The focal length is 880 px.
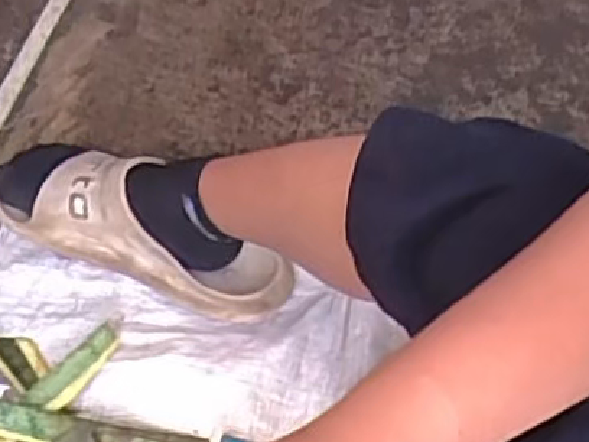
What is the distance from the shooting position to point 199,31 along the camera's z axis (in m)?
1.034

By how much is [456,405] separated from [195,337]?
1.713 ft

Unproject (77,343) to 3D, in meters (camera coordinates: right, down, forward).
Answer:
(-0.191, 0.107, 0.813)

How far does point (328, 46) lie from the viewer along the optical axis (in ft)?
3.347

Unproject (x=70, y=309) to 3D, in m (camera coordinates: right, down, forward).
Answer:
(-0.203, 0.079, 0.831)

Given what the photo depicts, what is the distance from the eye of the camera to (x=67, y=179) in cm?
80.6

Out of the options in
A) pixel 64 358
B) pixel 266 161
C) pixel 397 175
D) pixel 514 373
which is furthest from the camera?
pixel 64 358

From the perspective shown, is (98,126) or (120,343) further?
(98,126)

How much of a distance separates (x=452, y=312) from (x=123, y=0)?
827mm

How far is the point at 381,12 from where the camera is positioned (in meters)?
1.047

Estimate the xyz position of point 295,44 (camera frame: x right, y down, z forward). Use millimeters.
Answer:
(1, -207, 1018)

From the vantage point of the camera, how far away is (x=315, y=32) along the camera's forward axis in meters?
1.032

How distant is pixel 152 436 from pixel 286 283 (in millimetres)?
173

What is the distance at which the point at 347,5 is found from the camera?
1.053m

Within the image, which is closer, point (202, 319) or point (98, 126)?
point (202, 319)

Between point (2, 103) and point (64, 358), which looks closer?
point (64, 358)

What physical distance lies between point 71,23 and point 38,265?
335 mm

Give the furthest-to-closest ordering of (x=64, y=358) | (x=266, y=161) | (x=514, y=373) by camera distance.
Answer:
(x=64, y=358), (x=266, y=161), (x=514, y=373)

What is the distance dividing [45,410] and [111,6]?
1.676ft

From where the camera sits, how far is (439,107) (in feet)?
3.172

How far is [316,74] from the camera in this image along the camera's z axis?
995mm

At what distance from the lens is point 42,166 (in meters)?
0.830

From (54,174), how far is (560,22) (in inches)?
24.43
